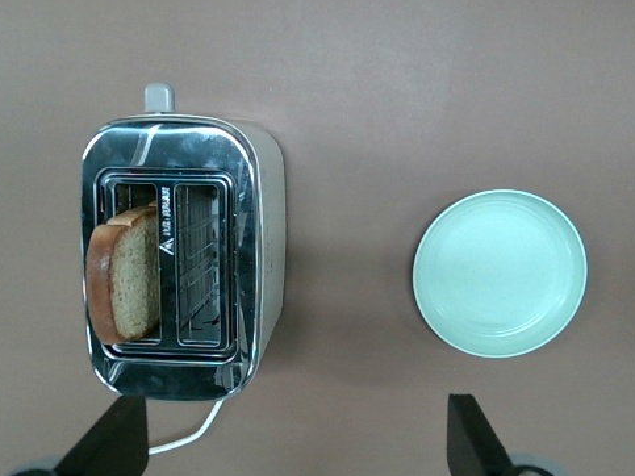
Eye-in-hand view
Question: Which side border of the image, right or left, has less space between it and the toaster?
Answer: left

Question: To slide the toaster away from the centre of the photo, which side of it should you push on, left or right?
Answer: right

